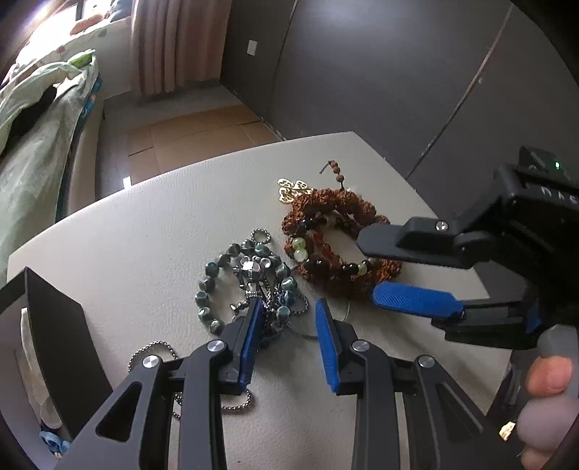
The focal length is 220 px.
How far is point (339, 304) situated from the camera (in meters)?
0.143

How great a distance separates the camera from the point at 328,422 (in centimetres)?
10.1

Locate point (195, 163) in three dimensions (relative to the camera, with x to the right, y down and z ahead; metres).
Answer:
(-0.083, -0.074, 0.175)

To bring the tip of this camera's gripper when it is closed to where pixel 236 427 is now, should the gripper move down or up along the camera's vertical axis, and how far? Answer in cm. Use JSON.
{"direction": "down", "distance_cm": 6.3}

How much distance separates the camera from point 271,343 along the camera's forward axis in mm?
121

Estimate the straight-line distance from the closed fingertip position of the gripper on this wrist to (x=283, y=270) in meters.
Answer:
0.022

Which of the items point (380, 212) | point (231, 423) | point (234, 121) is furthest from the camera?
point (234, 121)

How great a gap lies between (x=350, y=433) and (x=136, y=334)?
142mm

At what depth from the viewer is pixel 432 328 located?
14.7cm

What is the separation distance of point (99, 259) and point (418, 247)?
0.617ft

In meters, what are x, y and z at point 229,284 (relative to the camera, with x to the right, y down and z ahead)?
(-0.037, 0.023, 0.132)

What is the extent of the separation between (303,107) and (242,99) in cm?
55.9

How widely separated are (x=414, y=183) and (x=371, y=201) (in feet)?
1.509

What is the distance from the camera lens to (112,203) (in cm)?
13.6

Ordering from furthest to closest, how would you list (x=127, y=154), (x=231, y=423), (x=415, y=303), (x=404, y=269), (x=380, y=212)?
1. (x=127, y=154)
2. (x=380, y=212)
3. (x=404, y=269)
4. (x=415, y=303)
5. (x=231, y=423)

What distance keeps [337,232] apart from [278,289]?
69 mm

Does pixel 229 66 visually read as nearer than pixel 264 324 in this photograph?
No

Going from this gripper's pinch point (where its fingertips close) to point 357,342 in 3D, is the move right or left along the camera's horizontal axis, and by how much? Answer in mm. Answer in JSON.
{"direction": "right", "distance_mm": 26}

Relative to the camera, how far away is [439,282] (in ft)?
0.566

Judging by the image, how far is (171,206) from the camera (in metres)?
0.149

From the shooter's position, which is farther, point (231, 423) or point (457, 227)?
point (231, 423)

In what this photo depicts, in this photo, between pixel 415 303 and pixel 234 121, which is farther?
pixel 234 121

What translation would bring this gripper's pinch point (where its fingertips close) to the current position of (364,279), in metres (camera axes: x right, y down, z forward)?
(0.049, -0.014, 0.008)

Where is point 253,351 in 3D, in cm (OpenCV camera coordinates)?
(-1.4, 4.2, 8.1)

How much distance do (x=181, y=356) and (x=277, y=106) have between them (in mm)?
1055

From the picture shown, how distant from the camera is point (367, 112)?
55.8cm

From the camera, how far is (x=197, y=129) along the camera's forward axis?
0.888 metres
